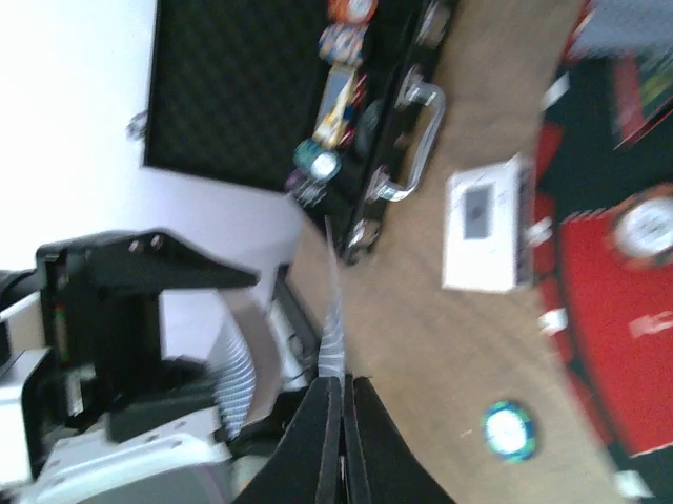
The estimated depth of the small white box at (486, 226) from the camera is 298 millimeters.
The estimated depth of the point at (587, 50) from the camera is 252 millimeters.
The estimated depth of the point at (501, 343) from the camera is 304 millimeters.
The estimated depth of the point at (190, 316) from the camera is 732 millimeters.
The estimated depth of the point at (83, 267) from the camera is 196 millimeters.
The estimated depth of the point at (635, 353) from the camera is 222 millimeters.
